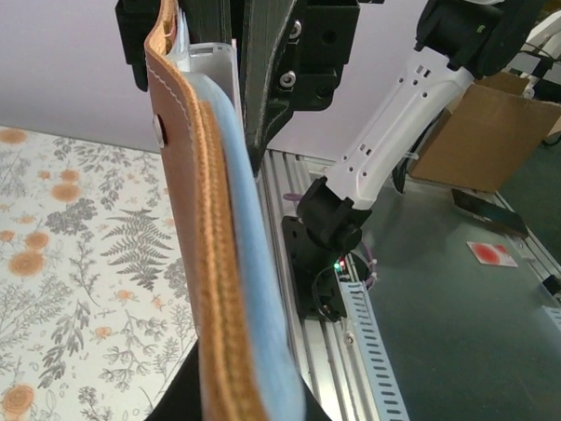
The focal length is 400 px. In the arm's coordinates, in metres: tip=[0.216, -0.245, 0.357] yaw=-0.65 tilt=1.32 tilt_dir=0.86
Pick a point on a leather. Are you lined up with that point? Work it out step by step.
Leather: at (234, 414)
Where the gripper would land if it went straight down: (240, 355)
Error right in the picture: about -0.008 m
Error up in the picture: about -0.026 m
Picture right, in the arm's axes = (cos(yaw), sin(yaw)) = (cos(-0.65), sin(-0.65)) = (0.796, -0.605)
Picture up, in the arm's axes = (-sin(yaw), cos(yaw)) = (0.605, 0.796)
Move = error right * picture right + error up * picture up = -0.008 * (0.796, -0.605) + (-0.026) * (0.605, 0.796) = (-0.022, -0.016) m
Goal = tip + move = (0.216, -0.245) + (-0.022, -0.016) = (0.194, -0.261) m
Distance to move = sqrt((-0.022)^2 + (-0.016)^2) = 0.027 m
Lined up (within 0.02 m)? 0.027 >= 0.02, so no
